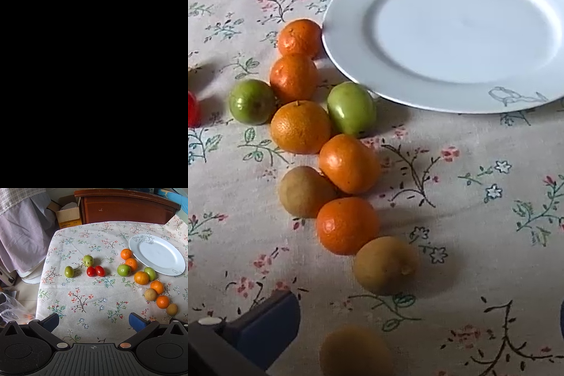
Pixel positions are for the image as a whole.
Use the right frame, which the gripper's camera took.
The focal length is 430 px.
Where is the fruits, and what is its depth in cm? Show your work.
Pixel: (348, 163)
Endpoints: (327, 142), (373, 186)
Apparent span = sqrt((373 - 327)**2 + (186 - 142)**2) = 64 px
Actual span ~ 3.3 cm
Distance from the camera = focal length * actual span / apparent span = 430 * 3.3 / 64 = 22.2 cm
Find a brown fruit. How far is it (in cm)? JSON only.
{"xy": [356, 355], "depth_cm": 16.3}
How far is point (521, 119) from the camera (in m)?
0.255
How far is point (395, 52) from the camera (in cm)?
28.3
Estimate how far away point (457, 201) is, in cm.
22.4
